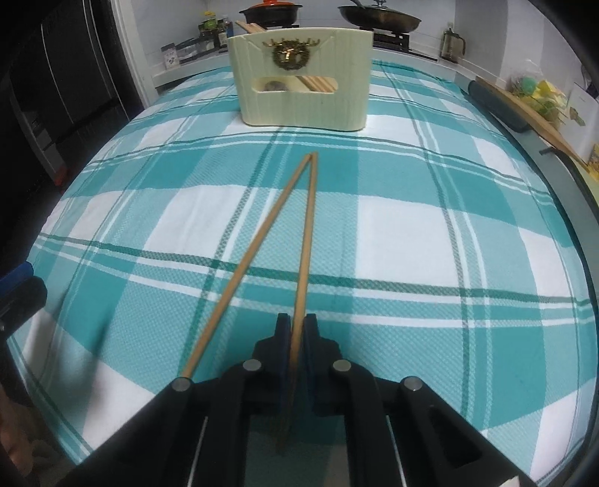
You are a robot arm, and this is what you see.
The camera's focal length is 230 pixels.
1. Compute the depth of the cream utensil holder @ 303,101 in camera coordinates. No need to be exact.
21 centimetres.
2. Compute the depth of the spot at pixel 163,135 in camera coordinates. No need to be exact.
28 centimetres.
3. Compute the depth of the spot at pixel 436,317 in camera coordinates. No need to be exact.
12 centimetres.
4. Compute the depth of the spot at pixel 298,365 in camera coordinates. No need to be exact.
11 centimetres.
